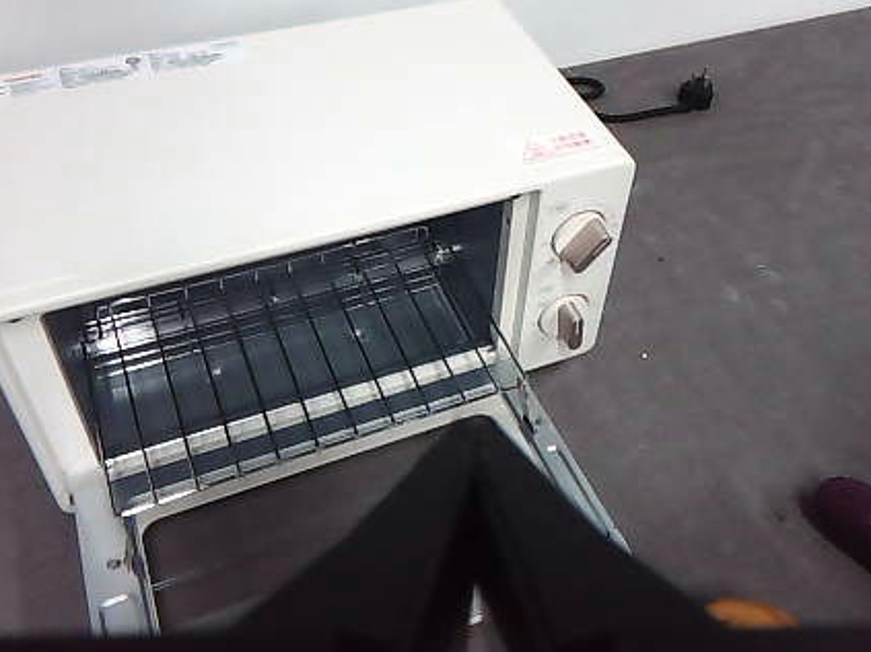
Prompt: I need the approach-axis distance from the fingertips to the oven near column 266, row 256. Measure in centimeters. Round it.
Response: 34 centimeters

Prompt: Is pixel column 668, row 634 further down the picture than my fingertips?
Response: yes

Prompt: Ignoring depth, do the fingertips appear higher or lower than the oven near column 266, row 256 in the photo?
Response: lower

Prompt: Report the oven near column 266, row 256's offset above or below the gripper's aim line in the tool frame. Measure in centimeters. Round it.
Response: down 9 centimeters

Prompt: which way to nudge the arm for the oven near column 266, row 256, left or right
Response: left

